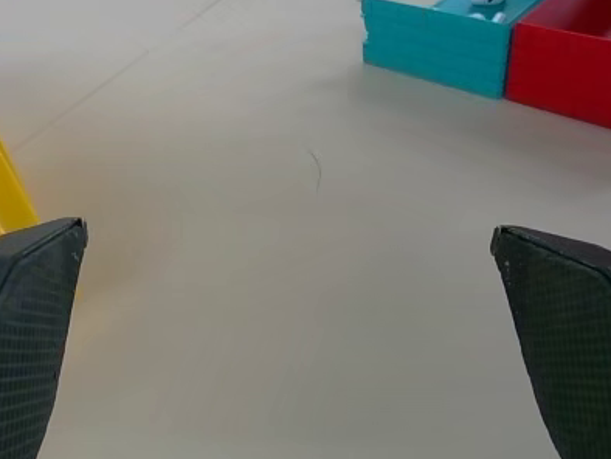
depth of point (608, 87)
25.8 centimetres
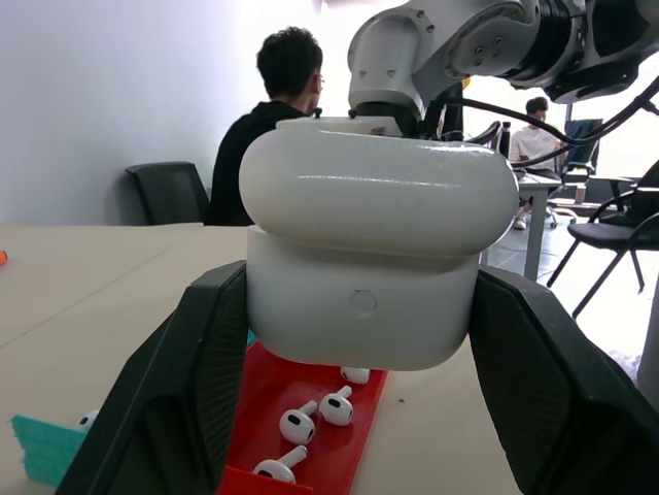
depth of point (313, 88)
103.4 centimetres
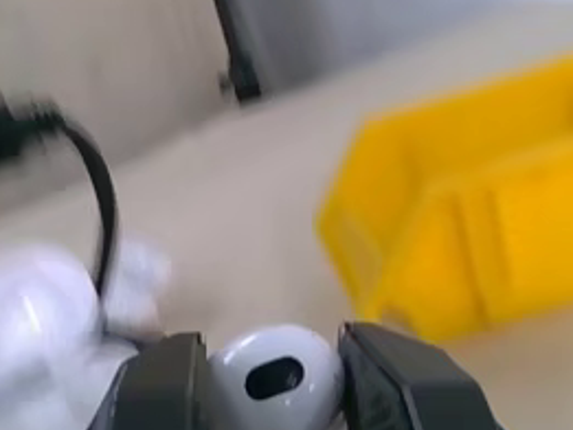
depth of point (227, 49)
115.0 centimetres
